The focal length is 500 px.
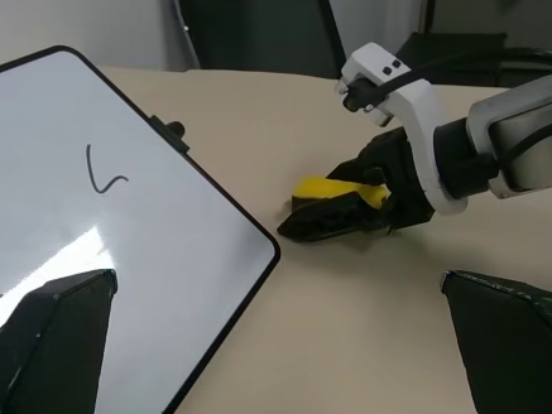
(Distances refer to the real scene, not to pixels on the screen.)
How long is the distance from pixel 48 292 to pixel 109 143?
9.64 inches

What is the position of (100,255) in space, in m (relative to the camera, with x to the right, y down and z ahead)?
(-0.095, 0.026, 0.262)

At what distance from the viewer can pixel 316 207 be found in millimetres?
364

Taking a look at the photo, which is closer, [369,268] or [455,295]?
[455,295]

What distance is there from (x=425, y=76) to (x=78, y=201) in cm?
21.4

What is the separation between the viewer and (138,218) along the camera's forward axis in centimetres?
28.9

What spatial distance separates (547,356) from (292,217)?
0.30 meters

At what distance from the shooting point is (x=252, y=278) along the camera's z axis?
315mm

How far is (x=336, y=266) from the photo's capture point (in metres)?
0.35

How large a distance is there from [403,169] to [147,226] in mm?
164

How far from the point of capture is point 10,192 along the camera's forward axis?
251mm

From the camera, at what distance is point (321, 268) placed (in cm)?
34.5

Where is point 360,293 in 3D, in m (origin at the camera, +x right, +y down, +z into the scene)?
(0.054, 0.057, 0.324)

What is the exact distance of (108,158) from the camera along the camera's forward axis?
298mm

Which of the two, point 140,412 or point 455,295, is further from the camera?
point 140,412

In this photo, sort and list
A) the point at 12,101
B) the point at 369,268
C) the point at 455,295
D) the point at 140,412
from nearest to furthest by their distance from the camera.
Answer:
1. the point at 455,295
2. the point at 140,412
3. the point at 12,101
4. the point at 369,268

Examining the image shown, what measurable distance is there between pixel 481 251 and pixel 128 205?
0.788 feet

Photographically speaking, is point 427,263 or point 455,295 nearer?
point 455,295

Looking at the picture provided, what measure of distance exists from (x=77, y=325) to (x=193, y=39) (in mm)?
997

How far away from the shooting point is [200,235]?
0.31 m

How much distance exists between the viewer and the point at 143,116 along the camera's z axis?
332mm

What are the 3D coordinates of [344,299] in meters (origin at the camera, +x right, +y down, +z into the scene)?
(0.043, 0.060, 0.320)

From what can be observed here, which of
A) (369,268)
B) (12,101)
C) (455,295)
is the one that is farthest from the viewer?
(369,268)
